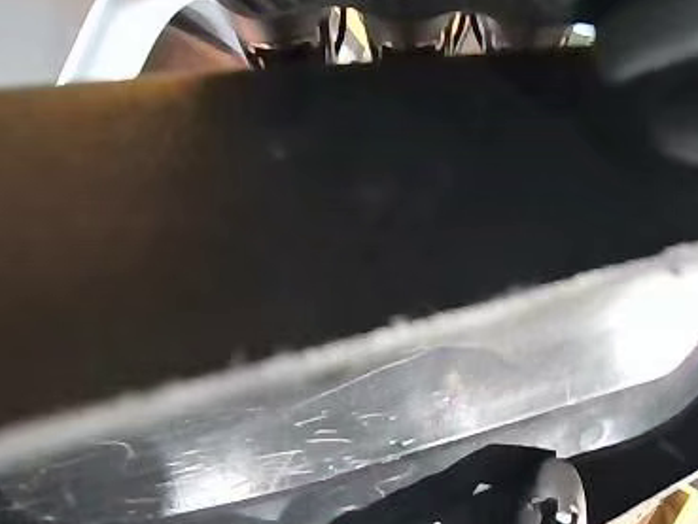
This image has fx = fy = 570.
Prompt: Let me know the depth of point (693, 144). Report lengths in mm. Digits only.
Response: 60

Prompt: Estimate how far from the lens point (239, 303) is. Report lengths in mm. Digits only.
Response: 73

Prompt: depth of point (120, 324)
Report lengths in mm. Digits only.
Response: 71

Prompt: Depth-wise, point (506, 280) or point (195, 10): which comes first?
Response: point (506, 280)

